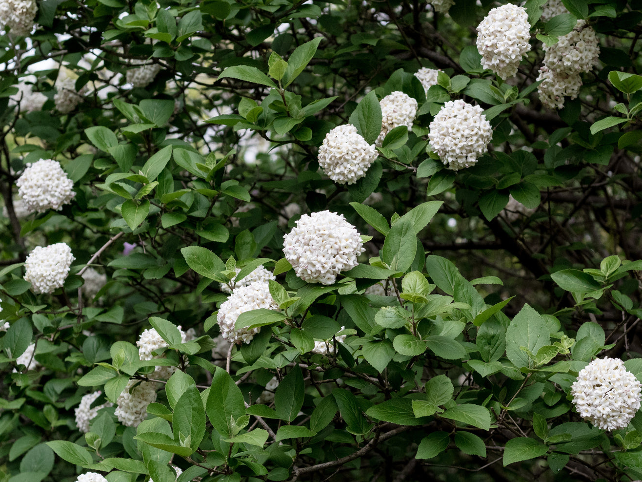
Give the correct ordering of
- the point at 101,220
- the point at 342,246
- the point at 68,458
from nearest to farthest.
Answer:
1. the point at 342,246
2. the point at 68,458
3. the point at 101,220

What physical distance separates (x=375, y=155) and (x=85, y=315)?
55.6 inches

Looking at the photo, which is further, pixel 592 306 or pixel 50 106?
pixel 50 106

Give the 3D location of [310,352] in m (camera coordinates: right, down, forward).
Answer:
(-0.04, 0.36, 2.03)

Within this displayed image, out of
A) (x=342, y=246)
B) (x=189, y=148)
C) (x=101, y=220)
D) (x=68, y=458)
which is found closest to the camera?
(x=342, y=246)

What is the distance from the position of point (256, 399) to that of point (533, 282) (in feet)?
11.6

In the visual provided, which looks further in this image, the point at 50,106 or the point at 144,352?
the point at 50,106

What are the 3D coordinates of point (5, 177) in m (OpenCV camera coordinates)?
(-1.84, -0.37, 3.65)

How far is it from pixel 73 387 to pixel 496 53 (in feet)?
8.03

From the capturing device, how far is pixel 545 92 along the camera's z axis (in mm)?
2474

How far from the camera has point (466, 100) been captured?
284 cm

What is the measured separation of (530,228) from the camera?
4143 mm

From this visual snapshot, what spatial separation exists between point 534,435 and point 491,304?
629 millimetres

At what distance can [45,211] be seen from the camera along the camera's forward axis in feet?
9.55

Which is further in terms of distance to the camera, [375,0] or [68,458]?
[375,0]

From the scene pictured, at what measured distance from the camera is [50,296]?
9.58ft

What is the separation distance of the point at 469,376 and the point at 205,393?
40.7 inches

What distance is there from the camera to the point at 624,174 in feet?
10.4

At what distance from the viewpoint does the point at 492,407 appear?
191cm

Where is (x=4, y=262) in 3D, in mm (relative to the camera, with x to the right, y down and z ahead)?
(-1805, 122, 3556)

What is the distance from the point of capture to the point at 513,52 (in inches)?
89.0

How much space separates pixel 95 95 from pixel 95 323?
1.21 metres

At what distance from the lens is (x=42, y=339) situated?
268 cm
